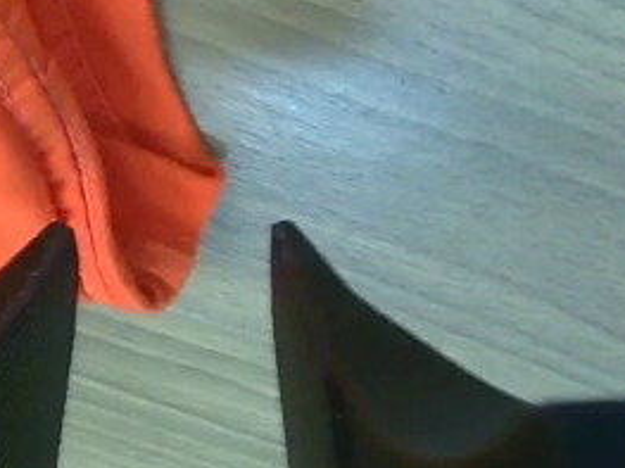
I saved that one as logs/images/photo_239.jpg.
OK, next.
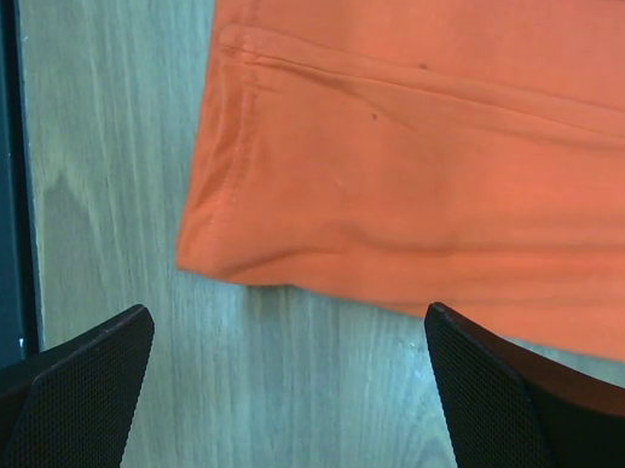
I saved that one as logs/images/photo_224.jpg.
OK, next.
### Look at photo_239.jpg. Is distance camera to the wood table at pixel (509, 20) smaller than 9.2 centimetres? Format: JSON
{"result": false}

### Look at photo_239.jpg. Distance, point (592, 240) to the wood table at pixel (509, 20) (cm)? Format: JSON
{"result_cm": 5.6}

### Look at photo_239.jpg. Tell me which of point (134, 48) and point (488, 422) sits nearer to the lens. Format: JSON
{"result": "point (488, 422)"}

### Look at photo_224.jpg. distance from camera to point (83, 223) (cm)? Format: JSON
{"result_cm": 21.7}

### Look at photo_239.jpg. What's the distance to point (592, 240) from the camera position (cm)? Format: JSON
{"result_cm": 21.3}

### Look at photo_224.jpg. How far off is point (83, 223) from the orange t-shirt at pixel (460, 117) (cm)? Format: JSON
{"result_cm": 17.2}

